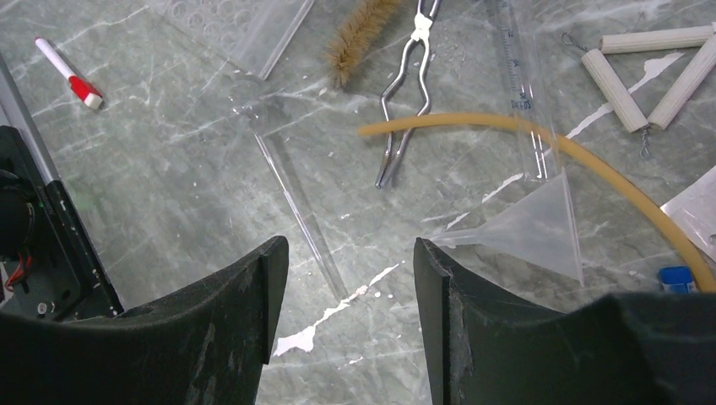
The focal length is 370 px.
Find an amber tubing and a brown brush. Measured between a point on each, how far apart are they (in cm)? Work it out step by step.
Amber tubing: pixel (456, 118), depth ≈ 23.9 cm
Brown brush: pixel (361, 25), depth ≈ 25.4 cm
Gap across the image ≈ 9.2 cm
Depth gap = 25.4 - 23.9 = 1.5 cm
Distance = √(gap across the image² + depth gap²) = √(9.2² + 1.5²) = 9.3 cm
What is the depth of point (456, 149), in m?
0.245
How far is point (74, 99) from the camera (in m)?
0.350
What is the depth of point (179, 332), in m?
0.064
